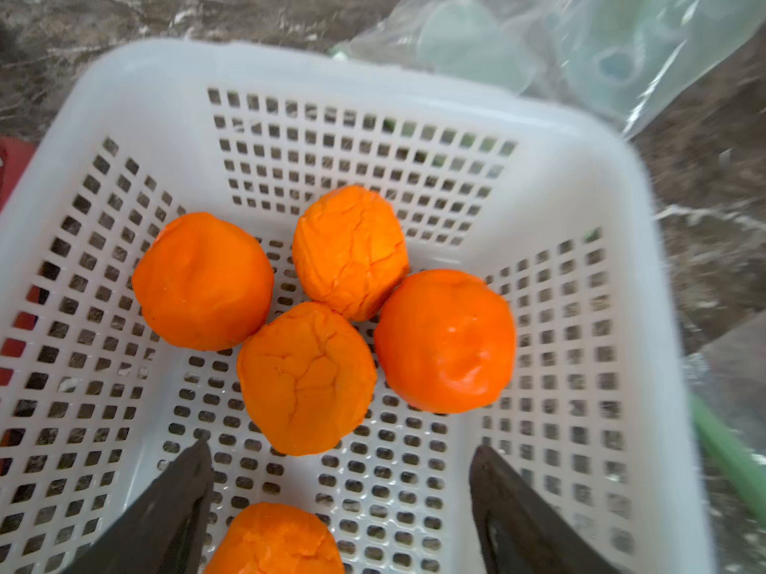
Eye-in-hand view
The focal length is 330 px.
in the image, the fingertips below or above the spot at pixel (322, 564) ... above
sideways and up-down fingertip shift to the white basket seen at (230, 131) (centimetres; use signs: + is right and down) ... (-6.0, -7.2)
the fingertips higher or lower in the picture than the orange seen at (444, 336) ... lower
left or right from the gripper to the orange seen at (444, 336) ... right
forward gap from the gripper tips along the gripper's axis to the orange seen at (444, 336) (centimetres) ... 6.4
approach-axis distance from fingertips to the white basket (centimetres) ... 13.9
